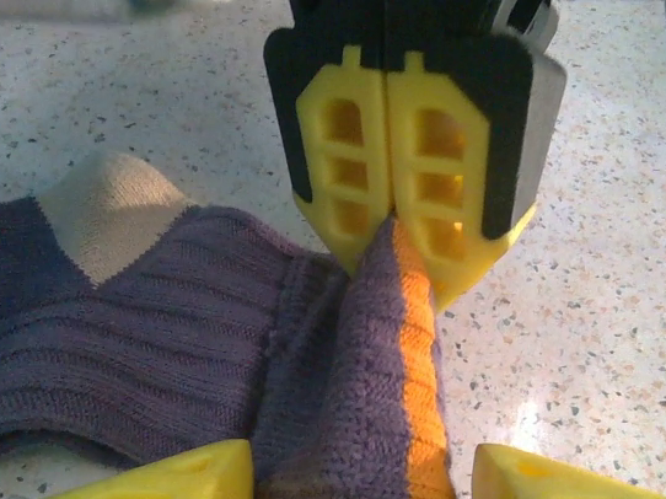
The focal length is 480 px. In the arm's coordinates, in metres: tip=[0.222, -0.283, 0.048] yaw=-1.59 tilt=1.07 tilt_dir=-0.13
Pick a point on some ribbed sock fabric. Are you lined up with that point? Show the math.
Ribbed sock fabric: pixel (143, 325)
Going straight down, the gripper lands at: (361, 470)
Gap right in the picture ≈ -0.053 m
Gap up in the picture ≈ 0.037 m
Picture right, in the arm's axes = (cos(yaw), sin(yaw)) = (cos(-1.59), sin(-1.59)) = (-0.019, -1.000)
Picture up, in the arm's axes = (-sin(yaw), cos(yaw)) = (1.000, -0.019)
Move = gap right × picture right + gap up × picture up = -0.053 × (-0.019, -1.000) + 0.037 × (1.000, -0.019) = (0.038, 0.052) m
New position = tip + move = (0.222, -0.283) + (0.038, 0.052) = (0.260, -0.231) m
Distance to move = √(0.038² + 0.052²) = 0.064 m
Lined up (within 0.02 m)? 0.064 ≥ 0.02, so no
